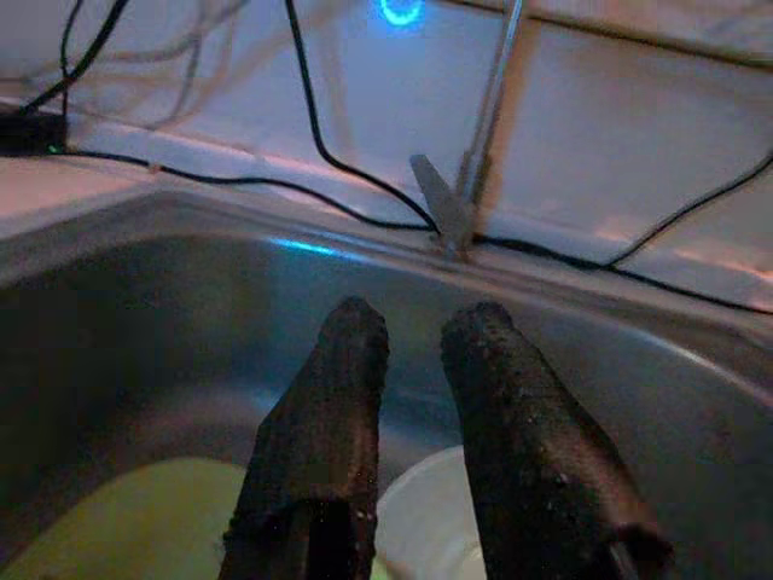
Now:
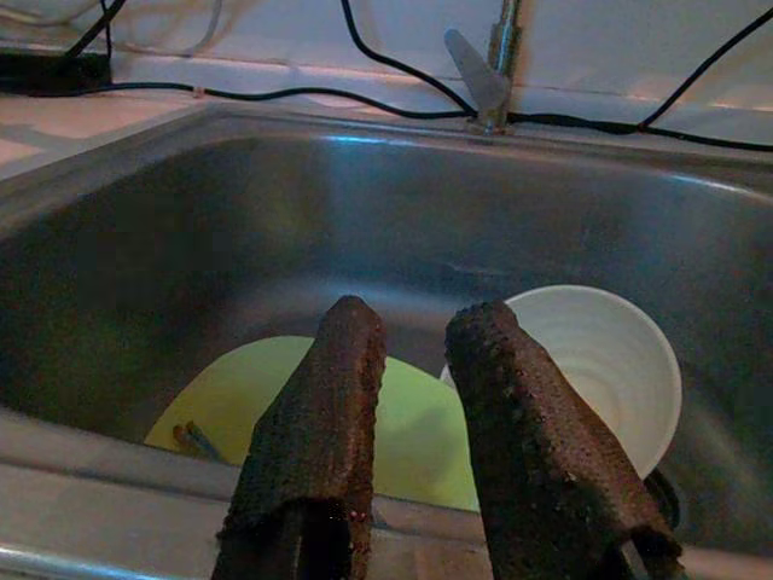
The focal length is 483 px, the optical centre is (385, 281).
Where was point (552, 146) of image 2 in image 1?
[513, 281]
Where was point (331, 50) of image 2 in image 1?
[300, 143]
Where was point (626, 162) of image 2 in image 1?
[588, 310]
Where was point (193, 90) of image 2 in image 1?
[149, 165]
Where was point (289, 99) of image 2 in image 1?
[247, 187]
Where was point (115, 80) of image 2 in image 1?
[67, 144]
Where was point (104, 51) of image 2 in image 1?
[61, 112]
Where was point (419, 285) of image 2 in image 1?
hidden
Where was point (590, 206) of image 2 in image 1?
[547, 349]
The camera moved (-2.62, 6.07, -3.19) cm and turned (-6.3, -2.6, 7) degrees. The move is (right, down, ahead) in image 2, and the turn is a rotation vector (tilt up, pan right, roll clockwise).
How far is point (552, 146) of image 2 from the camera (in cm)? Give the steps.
Match in image 1: (513, 281)
Lens distortion: small
Corrected for the turn = (513, 281) rotated by (6.3, 2.6, -7) degrees = (534, 210)
Shift in y = 210 − 146 = 64 px
Pixels from centre = 210 − 281 = -71 px
Depth = (focal length × move down − pixels from centre × move ahead) ÷ shift = (483 × 6.07 − (-71) × (-3.19)) ÷ 64 = (2931.81 − 226.49) ÷ 64 = 2705.32 ÷ 64 = 42.3 cm
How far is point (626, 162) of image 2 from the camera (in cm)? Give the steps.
Match in image 1: (588, 310)
Lens distortion: small
Corrected for the turn = (588, 310) rotated by (6.3, 2.6, -7) degrees = (614, 230)
Shift in y = 230 − 162 = 68 px
Pixels from centre = 230 − 281 = -51 px
Depth = (focal length × move down − pixels from centre × move ahead) ÷ shift = (483 × 6.07 − (-51) × (-3.19)) ÷ 68 = (2931.81 − 162.69) ÷ 68 = 2769.12 ÷ 68 = 40.7 cm
